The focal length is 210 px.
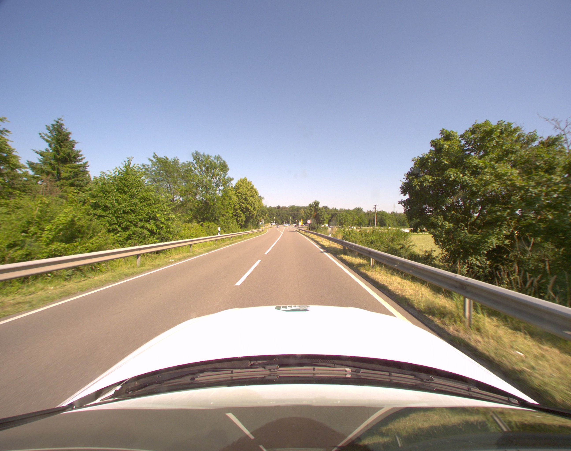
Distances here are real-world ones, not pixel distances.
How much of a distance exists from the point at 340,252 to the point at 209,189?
53.3 feet

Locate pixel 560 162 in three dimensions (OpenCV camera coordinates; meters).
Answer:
(7.06, -1.60, 5.57)

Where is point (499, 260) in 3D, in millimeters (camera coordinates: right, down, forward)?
(8024, 1380, 8145)

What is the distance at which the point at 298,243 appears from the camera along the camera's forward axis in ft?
58.6

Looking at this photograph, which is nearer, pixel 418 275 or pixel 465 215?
pixel 418 275

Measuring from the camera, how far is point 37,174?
2711 cm

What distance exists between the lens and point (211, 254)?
37.7ft

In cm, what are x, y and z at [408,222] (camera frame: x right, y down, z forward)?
(590, -6, 1060)

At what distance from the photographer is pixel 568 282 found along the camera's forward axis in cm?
503

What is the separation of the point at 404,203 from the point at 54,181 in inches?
1497

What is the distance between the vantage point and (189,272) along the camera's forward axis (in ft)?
22.8

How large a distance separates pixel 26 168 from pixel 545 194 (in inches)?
1034

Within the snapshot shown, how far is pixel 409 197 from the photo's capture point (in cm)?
1056

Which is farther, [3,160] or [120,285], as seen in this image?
[3,160]

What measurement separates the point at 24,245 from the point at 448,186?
13.4 meters

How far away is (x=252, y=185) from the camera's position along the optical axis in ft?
128

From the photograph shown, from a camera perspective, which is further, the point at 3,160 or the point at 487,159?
the point at 3,160

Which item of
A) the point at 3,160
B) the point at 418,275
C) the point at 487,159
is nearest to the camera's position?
the point at 418,275

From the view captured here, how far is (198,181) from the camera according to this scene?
24351mm

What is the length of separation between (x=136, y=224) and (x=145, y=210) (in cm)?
91

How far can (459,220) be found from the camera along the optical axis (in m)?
8.76

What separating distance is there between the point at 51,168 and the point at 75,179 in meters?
3.38

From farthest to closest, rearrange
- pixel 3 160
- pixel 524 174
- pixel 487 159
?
pixel 3 160 → pixel 487 159 → pixel 524 174
